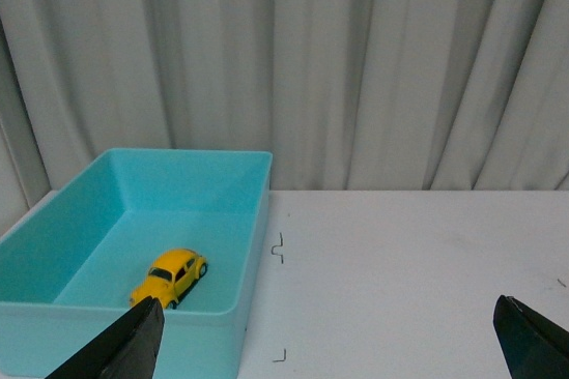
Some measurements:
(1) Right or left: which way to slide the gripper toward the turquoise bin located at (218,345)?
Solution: left
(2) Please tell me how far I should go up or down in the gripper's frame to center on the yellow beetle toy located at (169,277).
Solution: 198 mm down
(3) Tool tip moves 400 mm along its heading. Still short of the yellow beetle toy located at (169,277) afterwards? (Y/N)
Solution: N
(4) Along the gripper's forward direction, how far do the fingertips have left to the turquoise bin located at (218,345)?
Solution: 154 mm
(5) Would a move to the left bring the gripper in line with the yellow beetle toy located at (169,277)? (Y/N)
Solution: Y
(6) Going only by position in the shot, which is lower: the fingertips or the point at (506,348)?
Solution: the point at (506,348)
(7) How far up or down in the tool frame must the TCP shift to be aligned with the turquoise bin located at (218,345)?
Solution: 185 mm down
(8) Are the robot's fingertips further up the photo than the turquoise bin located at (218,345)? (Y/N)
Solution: Y
